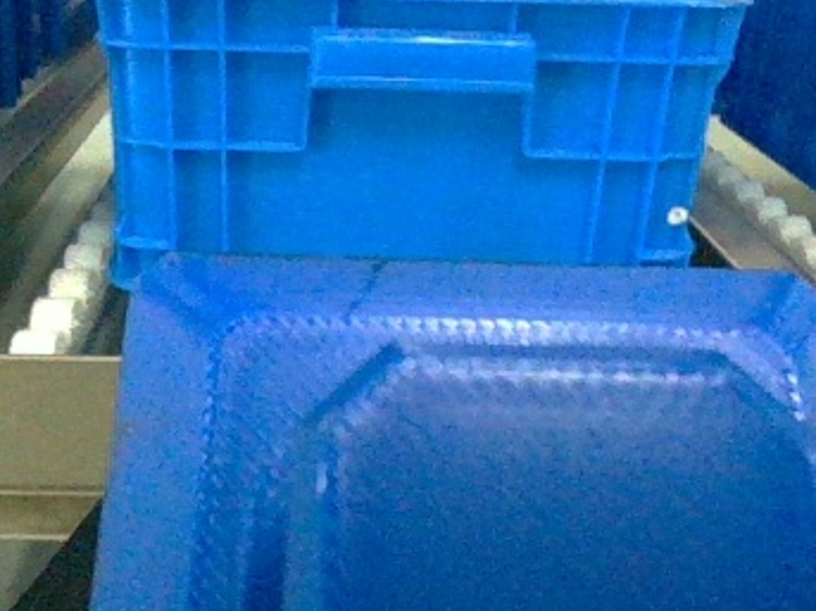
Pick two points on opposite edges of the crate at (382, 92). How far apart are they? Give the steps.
True size ≈ 29.3 cm
Edge pixels: (113, 103), (716, 80)
Size in pixels = √((716 − 113)² + (103 − 80)²) = 603 px
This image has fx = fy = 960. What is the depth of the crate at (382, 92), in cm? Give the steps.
Distance = focal length × true size ÷ size in pixels = 960 × 29.3 ÷ 603 = 46.6 cm
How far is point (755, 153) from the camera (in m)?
0.878
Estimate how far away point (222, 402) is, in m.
0.073
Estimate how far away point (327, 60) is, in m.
0.436
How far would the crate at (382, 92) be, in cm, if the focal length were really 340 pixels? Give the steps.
Distance = focal length × true size ÷ size in pixels = 340 × 29.3 ÷ 603 = 16.5 cm
